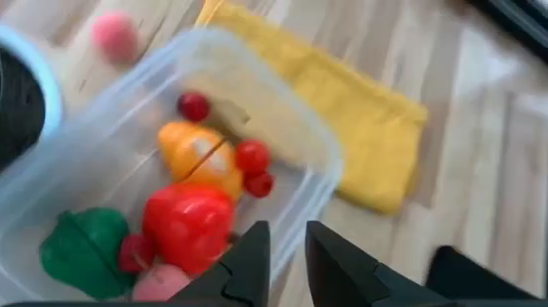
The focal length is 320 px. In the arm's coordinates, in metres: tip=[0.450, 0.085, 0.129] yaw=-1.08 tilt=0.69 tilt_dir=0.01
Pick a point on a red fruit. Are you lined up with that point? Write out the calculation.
Red fruit: at (258, 182)
Going straight down, the gripper lands at: (208, 252)
Error right in the image ≈ 0.029 m
Error up in the image ≈ 0.050 m
Image right, in the arm's axes = (cos(yaw), sin(yaw)) = (cos(-1.08), sin(-1.08)) = (0.471, -0.882)
Image up, in the arm's axes = (-sin(yaw), cos(yaw)) = (0.882, 0.471)
Move = error right * image right + error up * image up = 0.029 * (0.471, -0.882) + 0.050 * (0.882, 0.471) = (0.058, -0.002) m
New position = tip + move = (0.450, 0.085) + (0.058, -0.002) = (0.508, 0.083) m
Length of the move = sqrt(0.058^2 + (-0.002)^2) = 0.058 m
Lined up (within 0.02 m)? 0.058 >= 0.02, so no
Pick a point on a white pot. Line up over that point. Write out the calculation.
White pot: at (8, 39)
Going straight down, the gripper lands at: (208, 252)
Error right in the image ≈ -0.117 m
Error up in the image ≈ 0.097 m
Image right, in the arm's axes = (cos(yaw), sin(yaw)) = (cos(-1.08), sin(-1.08)) = (0.471, -0.882)
Image up, in the arm's axes = (-sin(yaw), cos(yaw)) = (0.882, 0.471)
Move = error right * image right + error up * image up = -0.117 * (0.471, -0.882) + 0.097 * (0.882, 0.471) = (0.030, 0.149) m
New position = tip + move = (0.450, 0.085) + (0.030, 0.149) = (0.480, 0.234) m
Length of the move = sqrt(0.030^2 + 0.149^2) = 0.152 m
Lined up before the move (within 0.02 m)? 0.152 >= 0.02, so no
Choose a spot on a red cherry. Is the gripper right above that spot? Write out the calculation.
Red cherry: at (194, 105)
Going straight down, the gripper lands at: (208, 252)
Error right in the image ≈ -0.021 m
Error up in the image ≈ 0.101 m
Image right, in the arm's axes = (cos(yaw), sin(yaw)) = (cos(-1.08), sin(-1.08)) = (0.471, -0.882)
Image up, in the arm's axes = (-sin(yaw), cos(yaw)) = (0.882, 0.471)
Move = error right * image right + error up * image up = -0.021 * (0.471, -0.882) + 0.101 * (0.882, 0.471) = (0.079, 0.066) m
New position = tip + move = (0.450, 0.085) + (0.079, 0.066) = (0.529, 0.151) m
Length of the move = sqrt(0.079^2 + 0.066^2) = 0.103 m
Lined up (within 0.02 m)? 0.103 >= 0.02, so no
